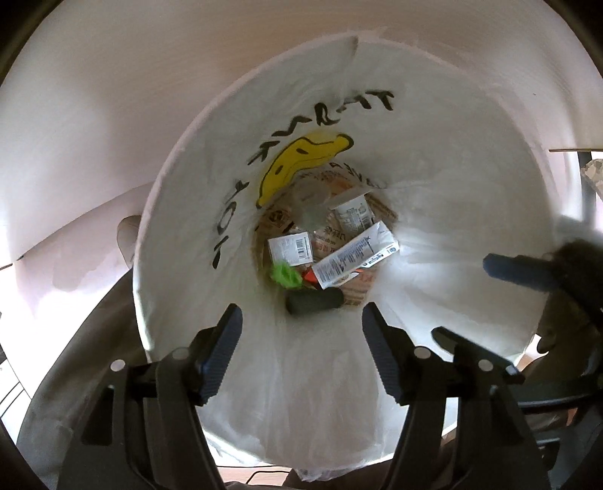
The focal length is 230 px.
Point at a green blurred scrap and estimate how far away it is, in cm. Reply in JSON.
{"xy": [284, 275], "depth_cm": 31.0}
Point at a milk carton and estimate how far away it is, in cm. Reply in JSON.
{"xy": [354, 256], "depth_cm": 30.5}
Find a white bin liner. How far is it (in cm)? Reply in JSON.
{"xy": [433, 158], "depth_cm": 14.1}
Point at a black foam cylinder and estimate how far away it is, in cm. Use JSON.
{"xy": [314, 300], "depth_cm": 30.9}
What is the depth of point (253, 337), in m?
0.20
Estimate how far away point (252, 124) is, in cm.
8.8
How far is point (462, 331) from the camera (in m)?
0.17
